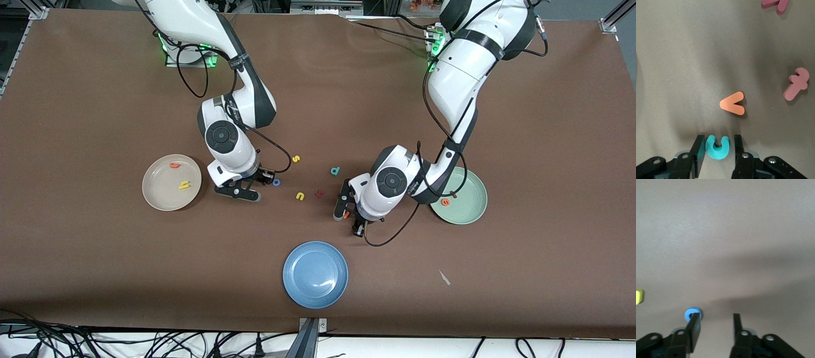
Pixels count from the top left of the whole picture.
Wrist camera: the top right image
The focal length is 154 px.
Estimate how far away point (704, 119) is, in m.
0.160
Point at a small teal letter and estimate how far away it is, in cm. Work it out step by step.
Position in the image: (717, 146)
Opposite edges: (705, 146), (729, 148)
Apparent size = sqrt((729 - 705)^2 + (148 - 146)^2) = 24 px
Physical size ≈ 2.4 cm
Distance from the camera = focal length * physical size / apparent size = 154 * 2.4 / 24 = 15.4 cm
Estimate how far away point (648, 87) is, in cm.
16.6
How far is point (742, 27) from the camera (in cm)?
15.7
